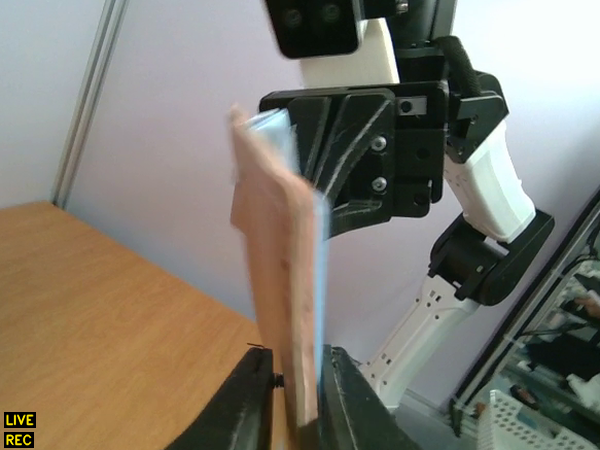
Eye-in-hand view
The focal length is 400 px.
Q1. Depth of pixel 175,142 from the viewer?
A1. The z-distance from the camera to pixel 175,142 is 859mm.

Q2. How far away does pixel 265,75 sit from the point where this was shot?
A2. In this image, the depth of pixel 265,75 is roughly 790mm.

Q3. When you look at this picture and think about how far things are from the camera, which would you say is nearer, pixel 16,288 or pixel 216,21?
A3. Of pixel 16,288 and pixel 216,21, the one in front from the camera's view is pixel 16,288.

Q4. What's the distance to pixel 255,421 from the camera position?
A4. The depth of pixel 255,421 is 67mm.

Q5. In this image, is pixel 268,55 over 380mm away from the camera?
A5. yes

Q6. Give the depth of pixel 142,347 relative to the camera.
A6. The camera's distance to pixel 142,347 comes out to 647mm.

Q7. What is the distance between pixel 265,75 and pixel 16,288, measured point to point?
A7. The real-world distance between pixel 265,75 and pixel 16,288 is approximately 575mm.

